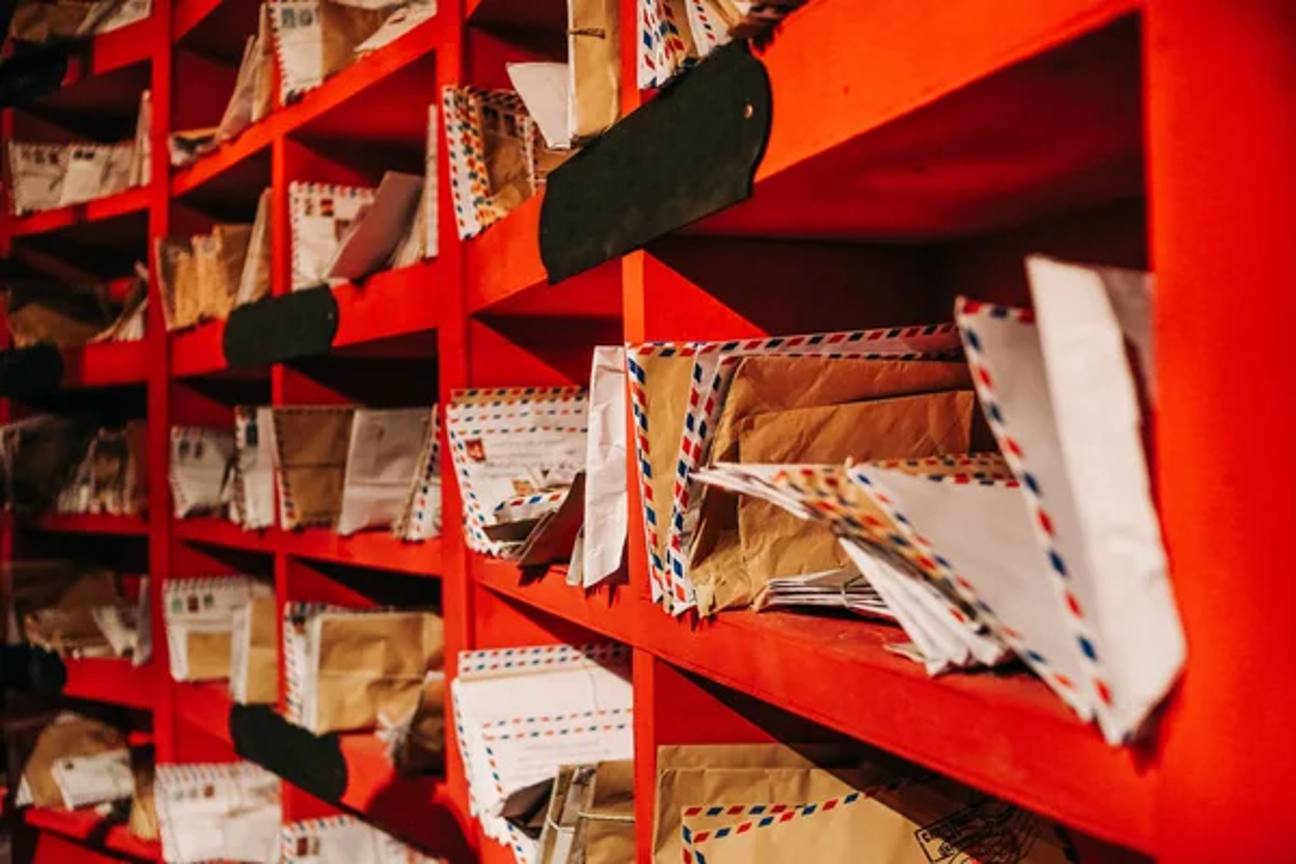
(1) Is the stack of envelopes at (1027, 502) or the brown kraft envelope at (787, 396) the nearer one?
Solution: The closer one is the stack of envelopes.
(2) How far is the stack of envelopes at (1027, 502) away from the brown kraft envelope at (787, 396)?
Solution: Approximately 0.248 m.
